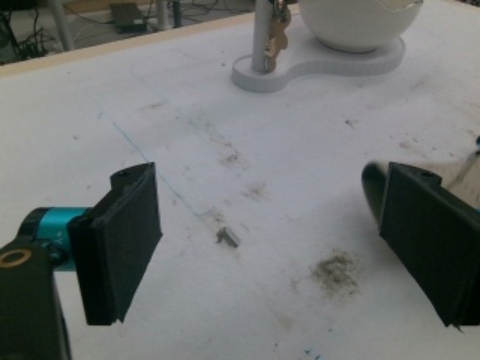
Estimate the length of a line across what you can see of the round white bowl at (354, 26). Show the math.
True size ≈ 10.5 cm
Opposite edges: (308, 26), (408, 26)
Size in the image = 408 − 308 = 100 px
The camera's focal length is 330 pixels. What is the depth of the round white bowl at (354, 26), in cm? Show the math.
Depth = focal length × true size / size in the image = 330 × 10.5 / 100 = 34.6 cm
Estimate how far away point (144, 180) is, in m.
0.091
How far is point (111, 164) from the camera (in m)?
0.238
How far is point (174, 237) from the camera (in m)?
0.196
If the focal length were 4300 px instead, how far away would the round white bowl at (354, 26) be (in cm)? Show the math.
Depth = focal length × true size / size in the image = 4300 × 10.5 / 100 = 451.5 cm
